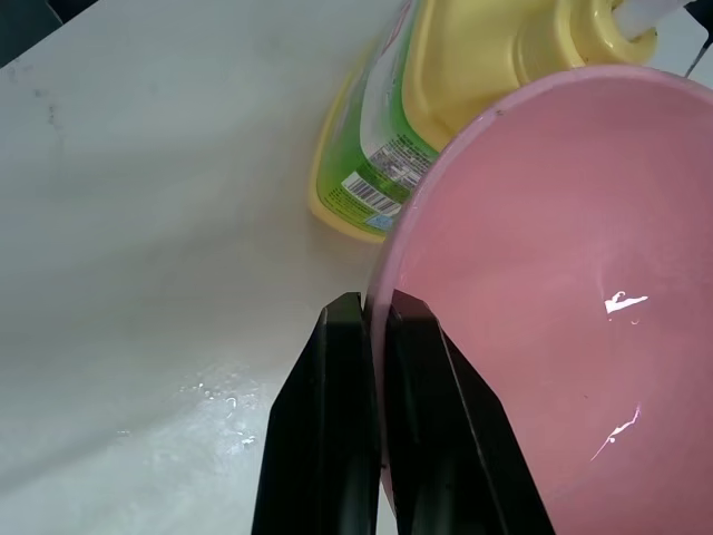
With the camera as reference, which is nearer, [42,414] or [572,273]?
[572,273]

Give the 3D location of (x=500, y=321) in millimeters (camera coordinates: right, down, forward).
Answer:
(47, 17, 139)

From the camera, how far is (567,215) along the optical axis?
0.446 feet

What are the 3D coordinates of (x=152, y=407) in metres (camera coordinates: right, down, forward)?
(-0.109, 0.077, 0.239)

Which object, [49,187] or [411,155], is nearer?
[411,155]

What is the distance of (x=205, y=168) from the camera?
0.267 meters

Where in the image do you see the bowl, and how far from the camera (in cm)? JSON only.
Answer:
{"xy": [556, 279], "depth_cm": 14.0}

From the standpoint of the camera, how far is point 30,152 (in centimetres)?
23.3

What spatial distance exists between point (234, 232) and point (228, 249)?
0.011 m

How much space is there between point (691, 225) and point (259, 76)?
0.834 ft

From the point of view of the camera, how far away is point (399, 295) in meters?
0.087

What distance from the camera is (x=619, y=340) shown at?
0.147 meters

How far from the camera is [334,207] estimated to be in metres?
0.229

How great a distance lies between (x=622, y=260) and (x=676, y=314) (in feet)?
0.091

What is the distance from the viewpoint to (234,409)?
25.3 cm

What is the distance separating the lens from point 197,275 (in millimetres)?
256

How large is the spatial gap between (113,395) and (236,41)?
23.1 centimetres

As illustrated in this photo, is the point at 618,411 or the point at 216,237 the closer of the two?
the point at 618,411
